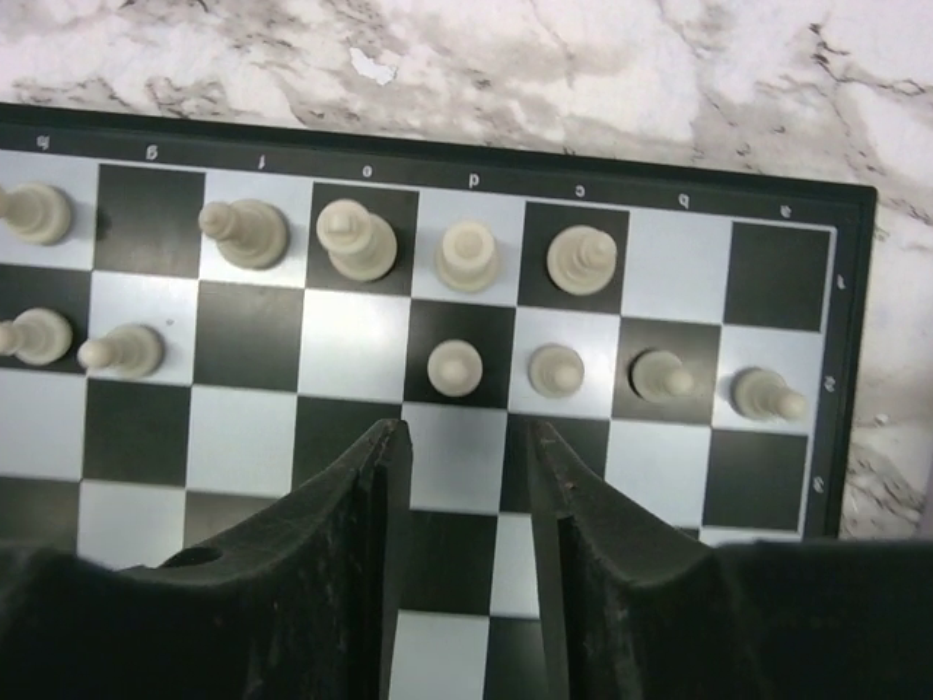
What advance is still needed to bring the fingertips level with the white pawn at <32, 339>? 3.7 centimeters.
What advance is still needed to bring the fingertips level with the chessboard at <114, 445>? 1.9 centimeters.
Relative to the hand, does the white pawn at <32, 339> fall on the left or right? Left.
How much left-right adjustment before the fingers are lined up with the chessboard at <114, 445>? Left 10.7 centimeters.
